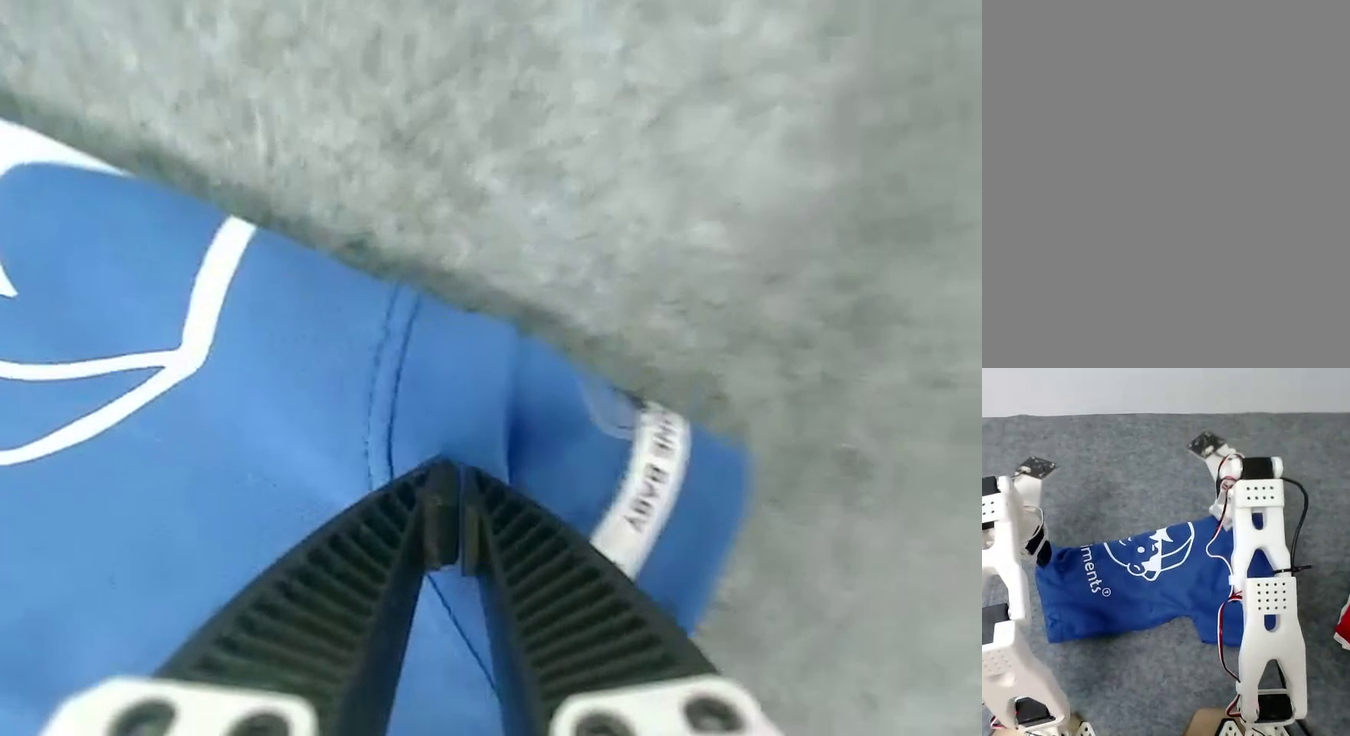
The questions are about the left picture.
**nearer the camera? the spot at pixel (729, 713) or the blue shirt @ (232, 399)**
the spot at pixel (729, 713)

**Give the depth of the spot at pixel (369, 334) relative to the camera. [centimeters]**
12.5 cm

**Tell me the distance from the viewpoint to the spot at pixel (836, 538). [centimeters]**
15.6 cm

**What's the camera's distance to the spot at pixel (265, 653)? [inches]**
3.3 in

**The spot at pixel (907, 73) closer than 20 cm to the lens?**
yes

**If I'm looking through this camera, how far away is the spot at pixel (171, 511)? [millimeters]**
133 mm

